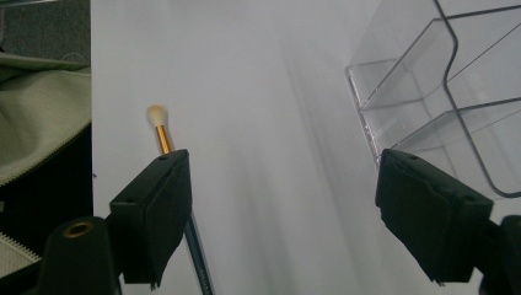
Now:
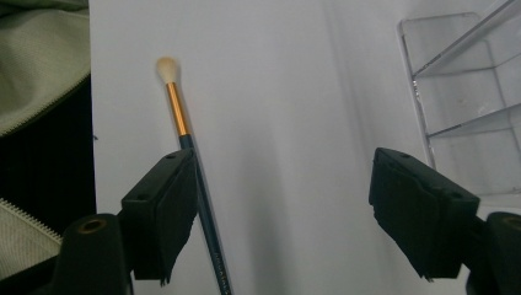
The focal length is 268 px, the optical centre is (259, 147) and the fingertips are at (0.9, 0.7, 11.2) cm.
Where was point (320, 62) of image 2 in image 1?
[284, 102]
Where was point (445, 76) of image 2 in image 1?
[386, 108]
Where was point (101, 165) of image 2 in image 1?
[99, 199]
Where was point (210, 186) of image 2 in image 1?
[196, 212]
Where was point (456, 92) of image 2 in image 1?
[396, 120]
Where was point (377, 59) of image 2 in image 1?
[331, 98]
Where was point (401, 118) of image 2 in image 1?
[354, 143]
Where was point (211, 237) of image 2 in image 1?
[197, 256]
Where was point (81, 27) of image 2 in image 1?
[82, 84]
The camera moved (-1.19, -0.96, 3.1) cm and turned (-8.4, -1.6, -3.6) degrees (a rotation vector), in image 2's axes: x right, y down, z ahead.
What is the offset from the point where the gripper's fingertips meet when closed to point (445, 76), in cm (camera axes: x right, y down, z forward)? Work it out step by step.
In image 1: (386, 108)
Lens distortion: small
Without the rotation = (386, 108) rotated by (8.4, 1.6, 3.6) degrees = (403, 75)
Parallax in x = 403 - 445 = -42 px
Pixels from centre = 403 - 259 = 144 px
Depth = (focal length · move right - pixels from centre · move ahead) / parallax = (268 · (-1.19) - 144 · 3.1) / (-42) = (-318.92 - 446.4) / (-42) = -765.32 / (-42) = 18.2 cm
Right of the camera = (x - centre x) · depth / focal length = (445 - 259) · 18.2 / 268 = 12.6 cm
Down from the camera = (y - centre y) · depth / focal length = (76 - 147) · 18.2 / 268 = -4.8 cm
Offset = (right, down, depth) - fingertips = (12.6, -4.8, 18.2) - (0.9, 0.7, 11.2) = (11.7, -5.5, 7.0) cm
Between the fingers? no
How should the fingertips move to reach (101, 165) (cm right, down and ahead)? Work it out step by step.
In image 1: (99, 199)
Lens distortion: small
Without the rotation = (99, 199) rotated by (8.4, 1.6, 3.6) degrees = (110, 149)
Parallax in y = 149 - 165 = -16 px
Pixels from centre = 149 - 147 = 2 px
Depth = (focal length · move down - pixels from centre · move ahead) / parallax = (268 · (-0.96) - 2 · 3.1) / (-16) = (-257.28 - 6.2) / (-16) = -263.48 / (-16) = 16.5 cm
Right of the camera = (x - centre x) · depth / focal length = (101 - 259) · 16.5 / 268 = -9.7 cm
Down from the camera = (y - centre y) · depth / focal length = (165 - 147) · 16.5 / 268 = 1.1 cm
Offset = (right, down, depth) - fingertips = (-9.7, 1.1, 16.5) - (0.9, 0.7, 11.2) = (-10.6, 0.4, 5.3) cm
Between the fingers? no
